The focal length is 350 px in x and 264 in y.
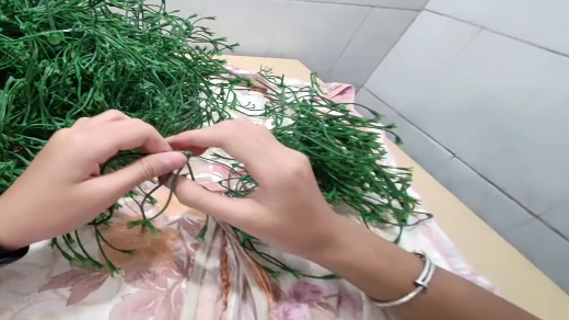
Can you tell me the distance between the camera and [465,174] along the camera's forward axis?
0.70 meters

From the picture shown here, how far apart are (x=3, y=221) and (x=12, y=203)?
0.01m

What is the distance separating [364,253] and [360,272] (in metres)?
0.01

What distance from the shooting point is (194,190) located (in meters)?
0.20

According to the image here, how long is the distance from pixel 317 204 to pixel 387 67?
2.259ft

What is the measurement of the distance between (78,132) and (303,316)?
20.9 centimetres

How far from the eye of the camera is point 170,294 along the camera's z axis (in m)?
0.22

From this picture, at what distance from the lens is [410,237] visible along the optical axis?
0.36 metres

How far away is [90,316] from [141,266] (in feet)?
0.17

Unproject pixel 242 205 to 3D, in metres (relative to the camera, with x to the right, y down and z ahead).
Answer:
(-0.022, 0.034, 0.200)

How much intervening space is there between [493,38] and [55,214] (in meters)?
0.70

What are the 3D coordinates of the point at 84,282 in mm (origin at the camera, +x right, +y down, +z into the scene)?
(-124, 108, 199)

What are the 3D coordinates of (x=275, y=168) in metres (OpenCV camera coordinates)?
(-0.005, 0.006, 0.194)

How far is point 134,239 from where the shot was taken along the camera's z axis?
0.788 ft

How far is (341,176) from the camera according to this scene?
33.1cm

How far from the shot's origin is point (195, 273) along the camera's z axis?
0.24 metres

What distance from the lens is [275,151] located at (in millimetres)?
199

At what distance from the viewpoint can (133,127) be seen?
17.4 centimetres
